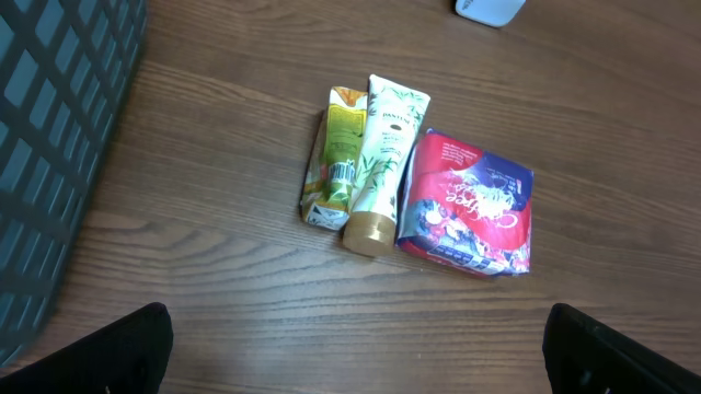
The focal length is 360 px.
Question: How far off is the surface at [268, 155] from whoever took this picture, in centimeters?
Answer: 36.6

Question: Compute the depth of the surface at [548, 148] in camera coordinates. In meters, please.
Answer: 0.477

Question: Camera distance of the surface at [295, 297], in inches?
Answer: 13.0

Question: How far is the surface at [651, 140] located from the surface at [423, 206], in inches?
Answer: 17.7

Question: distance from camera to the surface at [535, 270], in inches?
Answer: 16.2

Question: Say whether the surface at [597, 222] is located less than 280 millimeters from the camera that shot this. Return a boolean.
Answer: False

